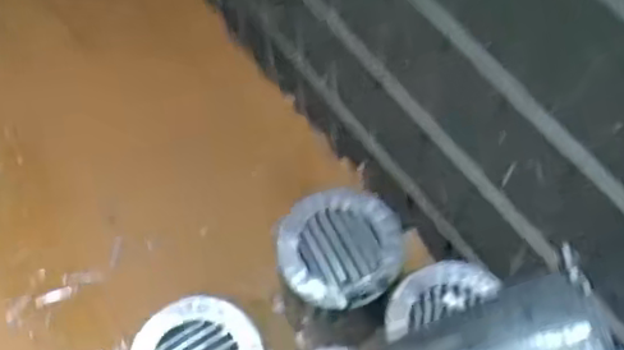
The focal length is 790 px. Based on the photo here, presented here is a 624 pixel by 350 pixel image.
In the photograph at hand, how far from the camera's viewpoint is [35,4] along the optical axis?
0.806 metres

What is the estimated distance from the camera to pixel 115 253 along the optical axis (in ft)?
2.202

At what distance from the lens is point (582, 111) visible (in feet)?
1.204

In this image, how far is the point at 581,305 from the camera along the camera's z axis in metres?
0.239

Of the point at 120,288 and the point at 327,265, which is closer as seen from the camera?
the point at 327,265

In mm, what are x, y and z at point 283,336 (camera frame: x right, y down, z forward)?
(-23, 130, 631)

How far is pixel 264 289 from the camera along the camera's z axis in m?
0.640

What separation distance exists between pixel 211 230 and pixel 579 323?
46.8 centimetres

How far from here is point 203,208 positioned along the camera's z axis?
68.3 cm

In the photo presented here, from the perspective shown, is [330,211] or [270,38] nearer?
[330,211]

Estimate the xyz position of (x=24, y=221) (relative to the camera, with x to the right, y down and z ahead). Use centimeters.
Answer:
(-25.3, 4.1, 68.5)

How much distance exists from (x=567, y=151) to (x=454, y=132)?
110 mm

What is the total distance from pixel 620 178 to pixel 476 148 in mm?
118

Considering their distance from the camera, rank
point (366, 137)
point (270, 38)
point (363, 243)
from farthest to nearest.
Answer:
point (270, 38)
point (366, 137)
point (363, 243)

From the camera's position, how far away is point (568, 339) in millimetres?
235

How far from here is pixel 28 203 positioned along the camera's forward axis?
69.5 cm

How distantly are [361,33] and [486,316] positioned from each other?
300 mm

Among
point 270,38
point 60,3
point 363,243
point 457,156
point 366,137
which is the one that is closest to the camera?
point 457,156

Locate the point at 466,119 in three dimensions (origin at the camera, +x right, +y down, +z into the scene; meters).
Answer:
(0.091, -0.033, 0.469)

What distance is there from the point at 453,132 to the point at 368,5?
0.315 feet

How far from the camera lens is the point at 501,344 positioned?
246 mm

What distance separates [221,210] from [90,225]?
0.387 ft

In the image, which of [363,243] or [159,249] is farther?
[159,249]
